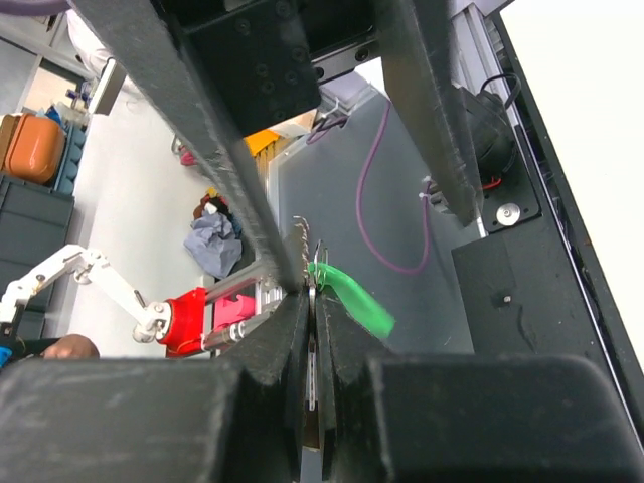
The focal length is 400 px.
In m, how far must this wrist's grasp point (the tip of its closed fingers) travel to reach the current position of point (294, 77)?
0.083

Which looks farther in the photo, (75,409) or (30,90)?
(30,90)

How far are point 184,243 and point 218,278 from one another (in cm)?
29.8

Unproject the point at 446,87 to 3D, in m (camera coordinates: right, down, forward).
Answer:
(0.037, -0.044, 0.114)

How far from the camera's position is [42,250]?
1.821 meters

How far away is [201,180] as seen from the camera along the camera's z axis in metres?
2.684

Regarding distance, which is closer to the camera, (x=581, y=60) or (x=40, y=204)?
(x=581, y=60)

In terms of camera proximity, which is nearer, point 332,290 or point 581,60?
point 332,290

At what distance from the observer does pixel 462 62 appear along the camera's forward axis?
622 millimetres

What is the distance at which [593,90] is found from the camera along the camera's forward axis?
1.552ft

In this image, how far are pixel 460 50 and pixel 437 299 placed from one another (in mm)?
400

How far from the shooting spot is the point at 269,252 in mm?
122

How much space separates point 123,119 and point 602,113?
2611mm

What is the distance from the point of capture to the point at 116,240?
84.55 inches

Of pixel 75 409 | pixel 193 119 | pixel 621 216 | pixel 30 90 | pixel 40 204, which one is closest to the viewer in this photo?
pixel 75 409

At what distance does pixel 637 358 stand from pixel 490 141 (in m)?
0.264

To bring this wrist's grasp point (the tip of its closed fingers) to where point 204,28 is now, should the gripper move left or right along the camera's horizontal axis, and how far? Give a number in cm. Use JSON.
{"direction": "left", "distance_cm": 3.5}

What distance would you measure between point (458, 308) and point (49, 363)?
21.02 inches

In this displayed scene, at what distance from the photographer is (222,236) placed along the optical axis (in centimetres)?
241.2

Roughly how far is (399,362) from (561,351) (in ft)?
1.552

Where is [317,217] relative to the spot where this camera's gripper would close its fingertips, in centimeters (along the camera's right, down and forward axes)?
(-0.2, -6.3, 63.4)

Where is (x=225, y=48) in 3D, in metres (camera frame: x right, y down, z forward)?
(-0.033, -0.066, 0.136)

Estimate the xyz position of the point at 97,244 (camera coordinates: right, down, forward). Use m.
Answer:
(-1.176, 0.020, 2.076)

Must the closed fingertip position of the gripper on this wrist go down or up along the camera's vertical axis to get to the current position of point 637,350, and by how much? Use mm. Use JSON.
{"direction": "down", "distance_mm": 87}

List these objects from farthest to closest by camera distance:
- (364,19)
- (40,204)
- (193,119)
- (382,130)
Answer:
1. (40,204)
2. (382,130)
3. (364,19)
4. (193,119)

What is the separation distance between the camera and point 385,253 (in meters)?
0.633

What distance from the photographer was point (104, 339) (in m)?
1.889
